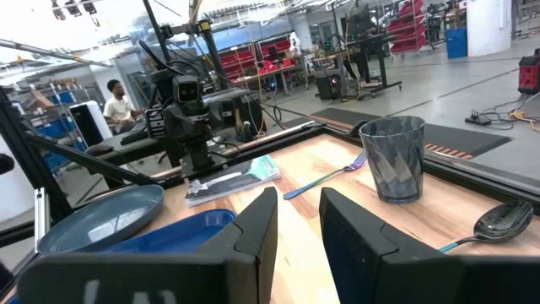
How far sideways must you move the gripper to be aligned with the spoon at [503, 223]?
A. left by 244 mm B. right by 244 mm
B.
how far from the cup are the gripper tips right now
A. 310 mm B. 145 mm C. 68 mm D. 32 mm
A.
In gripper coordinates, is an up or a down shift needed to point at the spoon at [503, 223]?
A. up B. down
B.
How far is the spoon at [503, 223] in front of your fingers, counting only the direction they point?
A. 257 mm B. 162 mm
B.
